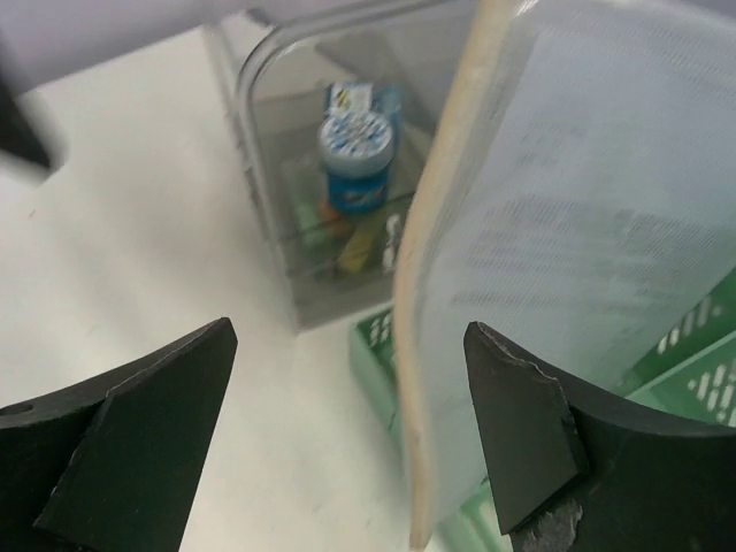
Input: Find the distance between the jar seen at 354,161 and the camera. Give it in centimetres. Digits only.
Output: 37.6
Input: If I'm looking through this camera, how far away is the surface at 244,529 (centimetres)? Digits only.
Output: 37.8
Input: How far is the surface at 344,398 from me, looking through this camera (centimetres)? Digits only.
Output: 43.9
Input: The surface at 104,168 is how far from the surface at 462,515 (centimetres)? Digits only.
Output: 58.9
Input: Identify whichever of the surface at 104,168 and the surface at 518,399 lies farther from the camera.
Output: surface at 104,168
